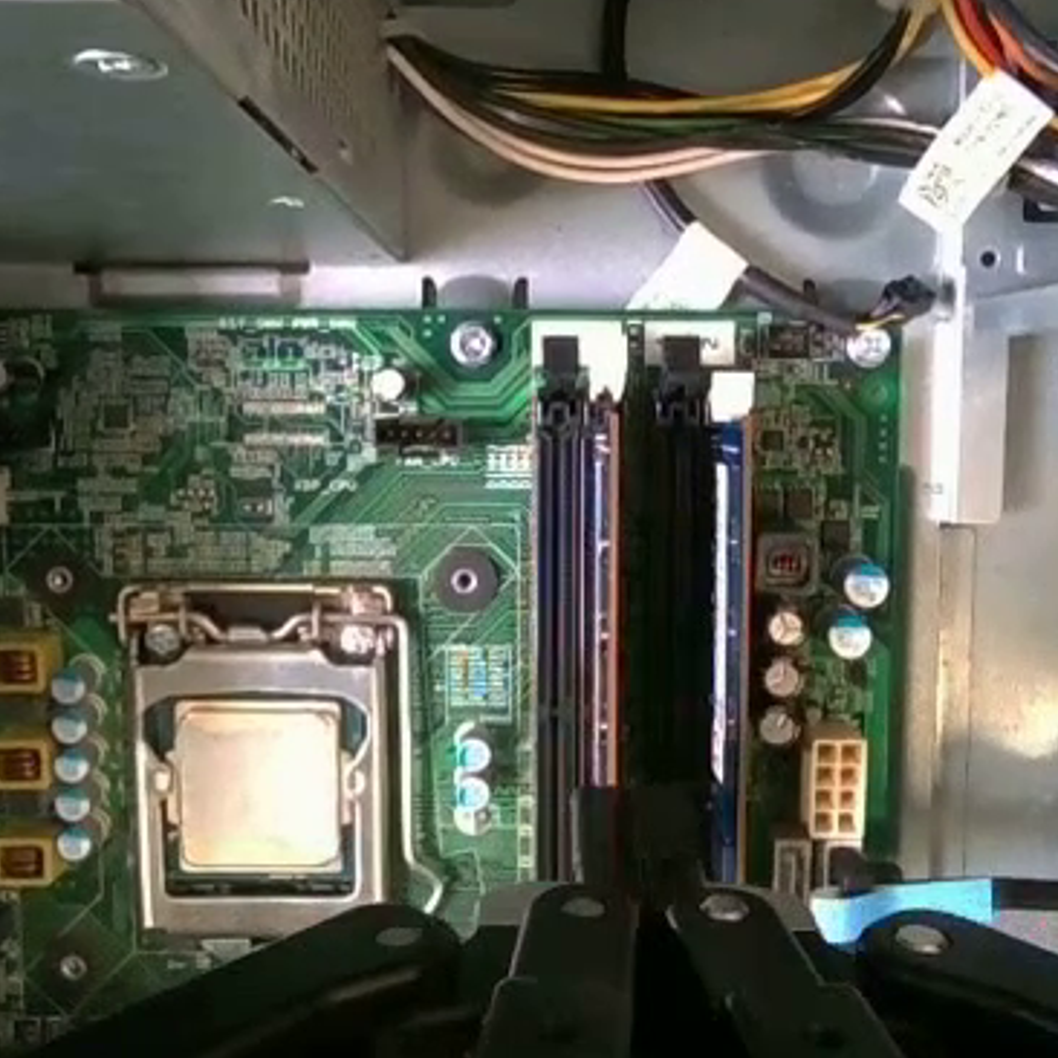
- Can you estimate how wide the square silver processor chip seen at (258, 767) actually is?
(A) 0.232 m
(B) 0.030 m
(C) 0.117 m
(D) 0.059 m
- (B) 0.030 m
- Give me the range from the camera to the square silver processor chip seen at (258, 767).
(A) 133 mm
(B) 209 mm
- (B) 209 mm
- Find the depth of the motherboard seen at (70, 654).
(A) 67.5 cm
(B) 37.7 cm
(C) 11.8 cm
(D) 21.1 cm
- (D) 21.1 cm
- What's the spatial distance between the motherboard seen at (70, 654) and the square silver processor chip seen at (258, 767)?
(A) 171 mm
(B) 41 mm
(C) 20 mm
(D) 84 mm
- (B) 41 mm
